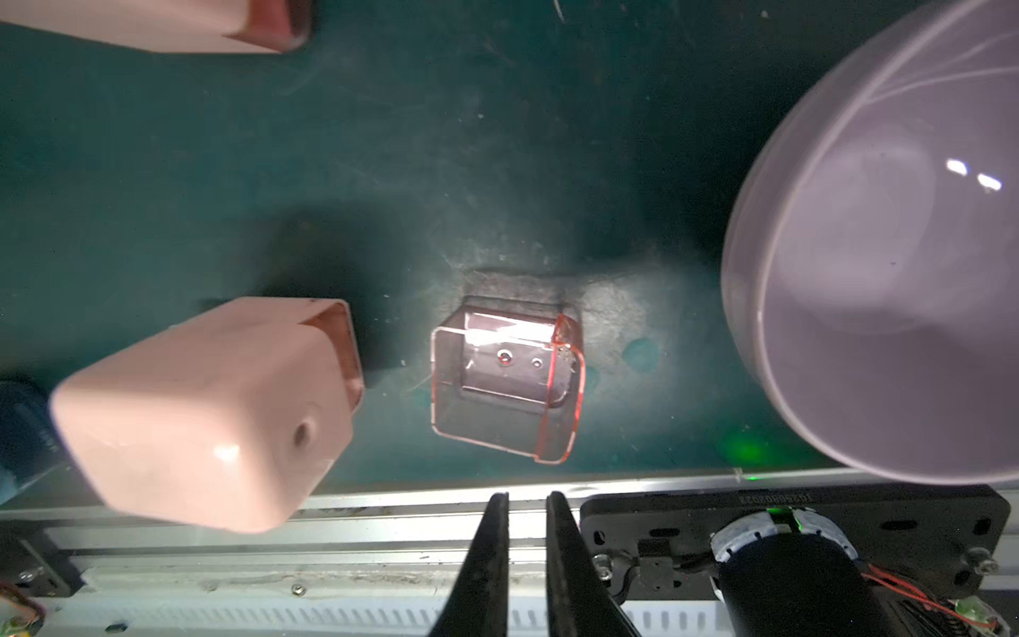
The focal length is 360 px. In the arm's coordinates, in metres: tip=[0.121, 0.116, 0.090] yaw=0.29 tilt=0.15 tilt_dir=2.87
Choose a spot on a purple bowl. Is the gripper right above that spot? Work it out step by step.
Purple bowl: pixel (882, 264)
Where the gripper would land: (538, 359)
Offset right in the image ≈ 0.128 m
Offset up in the image ≈ 0.050 m
Image right, in the arm's axes = (cos(yaw), sin(yaw)) = (cos(0.29), sin(0.29)) = (0.958, 0.286)
Image up, in the arm's axes = (-sin(yaw), cos(yaw)) = (-0.286, 0.958)
Move = offset right × image right + offset up × image up = 0.128 × (0.958, 0.286) + 0.050 × (-0.286, 0.958) = (0.108, 0.085) m
New position = tip + move = (0.121, 0.116) + (0.108, 0.085) = (0.229, 0.201) m
Distance to move = √(0.108² + 0.085²) = 0.137 m
Lined up (within 0.02 m)? 0.137 ≥ 0.02, so no
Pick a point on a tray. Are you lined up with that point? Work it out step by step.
Tray: pixel (507, 381)
Where the gripper would land: (538, 359)
Offset right in the image ≈ -0.015 m
Offset up in the image ≈ -0.013 m
Image right, in the arm's axes = (cos(yaw), sin(yaw)) = (cos(0.29), sin(0.29)) = (0.958, 0.286)
Image up, in the arm's axes = (-sin(yaw), cos(yaw)) = (-0.286, 0.958)
Move = offset right × image right + offset up × image up = -0.015 × (0.958, 0.286) + (-0.013) × (-0.286, 0.958) = (-0.011, -0.017) m
New position = tip + move = (0.121, 0.116) + (-0.011, -0.017) = (0.110, 0.099) m
Distance to move = √((-0.011)² + (-0.017)²) = 0.02025 m
Lined up (within 0.02 m)? 0.02025 ≥ 0.02, so no
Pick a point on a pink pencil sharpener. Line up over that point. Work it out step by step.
Pink pencil sharpener: pixel (210, 408)
Where the gripper would land: (538, 359)
Offset right in the image ≈ -0.094 m
Offset up in the image ≈ 0.019 m (as if seen from straight overhead; perspective puts the point's pixel below the landing spot)
Image right, in the arm's axes = (cos(yaw), sin(yaw)) = (cos(0.29), sin(0.29)) = (0.958, 0.286)
Image up, in the arm's axes = (-sin(yaw), cos(yaw)) = (-0.286, 0.958)
Move = offset right × image right + offset up × image up = -0.094 × (0.958, 0.286) + 0.019 × (-0.286, 0.958) = (-0.095, -0.009) m
New position = tip + move = (0.121, 0.116) + (-0.095, -0.009) = (0.026, 0.107) m
Distance to move = √((-0.095)² + (-0.009)²) = 0.095 m
Lined up to begin with (within 0.02 m)? 0.095 ≥ 0.02, so no
